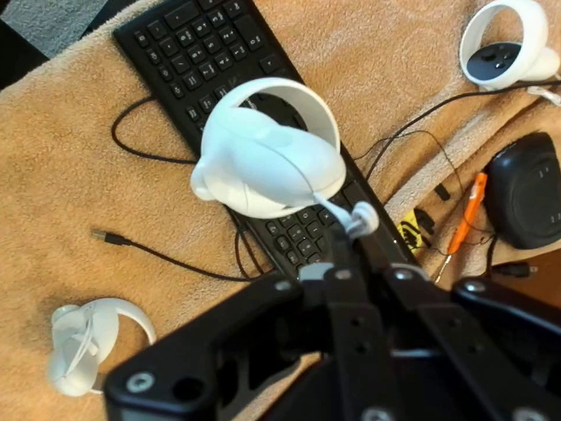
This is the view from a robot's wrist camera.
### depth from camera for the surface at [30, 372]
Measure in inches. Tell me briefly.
Close to 16.9 inches.

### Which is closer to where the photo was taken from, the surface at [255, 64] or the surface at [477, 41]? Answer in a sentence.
The surface at [255, 64] is in front.

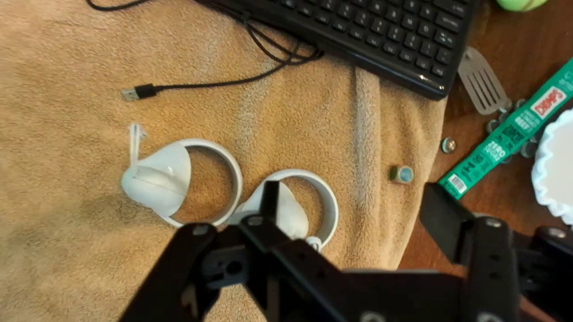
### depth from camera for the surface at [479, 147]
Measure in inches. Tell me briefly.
Close to 15.6 inches.

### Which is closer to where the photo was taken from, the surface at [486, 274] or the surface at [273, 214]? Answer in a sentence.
The surface at [486, 274] is in front.

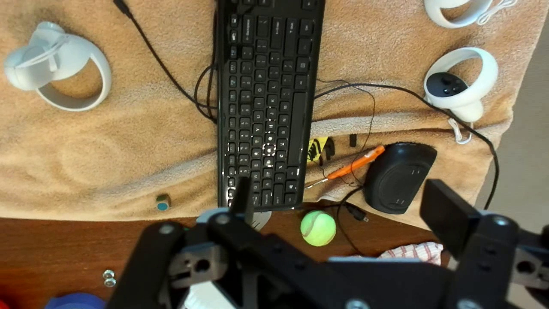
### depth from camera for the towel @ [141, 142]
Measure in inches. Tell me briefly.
Close to 18.7 inches.

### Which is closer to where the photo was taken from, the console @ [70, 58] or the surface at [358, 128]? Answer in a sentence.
The console @ [70, 58] is in front.

